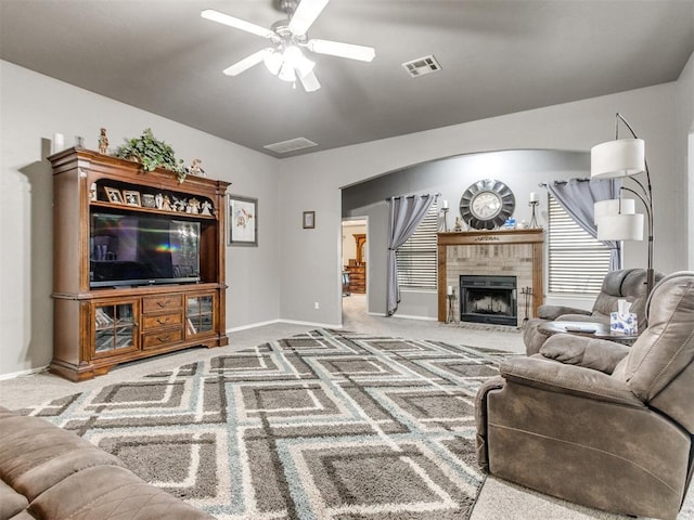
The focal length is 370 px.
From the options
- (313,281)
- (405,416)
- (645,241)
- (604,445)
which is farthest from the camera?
(313,281)

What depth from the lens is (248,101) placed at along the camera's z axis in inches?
162

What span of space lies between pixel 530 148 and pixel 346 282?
7933 millimetres

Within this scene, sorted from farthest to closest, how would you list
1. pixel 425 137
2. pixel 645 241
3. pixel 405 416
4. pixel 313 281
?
1. pixel 313 281
2. pixel 425 137
3. pixel 645 241
4. pixel 405 416

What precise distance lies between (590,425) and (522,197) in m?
4.94

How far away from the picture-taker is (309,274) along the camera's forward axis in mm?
6215

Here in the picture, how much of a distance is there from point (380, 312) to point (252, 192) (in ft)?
11.0

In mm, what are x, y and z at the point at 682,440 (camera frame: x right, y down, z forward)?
(1314, 707, 1445)

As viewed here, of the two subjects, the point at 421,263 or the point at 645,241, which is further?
the point at 421,263

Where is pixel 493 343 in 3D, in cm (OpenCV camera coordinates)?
(189, 108, 473)

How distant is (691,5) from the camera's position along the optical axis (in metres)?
2.58

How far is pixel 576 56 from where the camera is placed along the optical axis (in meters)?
3.25

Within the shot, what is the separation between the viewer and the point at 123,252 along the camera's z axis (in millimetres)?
3898

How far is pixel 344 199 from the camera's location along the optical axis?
773 cm

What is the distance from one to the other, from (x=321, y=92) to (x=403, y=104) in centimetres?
99

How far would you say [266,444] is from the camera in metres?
2.15

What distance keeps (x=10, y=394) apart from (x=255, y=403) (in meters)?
2.00

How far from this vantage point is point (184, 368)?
3623 millimetres

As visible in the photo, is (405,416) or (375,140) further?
(375,140)

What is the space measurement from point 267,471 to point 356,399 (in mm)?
1081

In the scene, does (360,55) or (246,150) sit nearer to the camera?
(360,55)

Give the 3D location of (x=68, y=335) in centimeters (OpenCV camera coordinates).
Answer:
(-257, 70, 341)

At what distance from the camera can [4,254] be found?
10.9ft
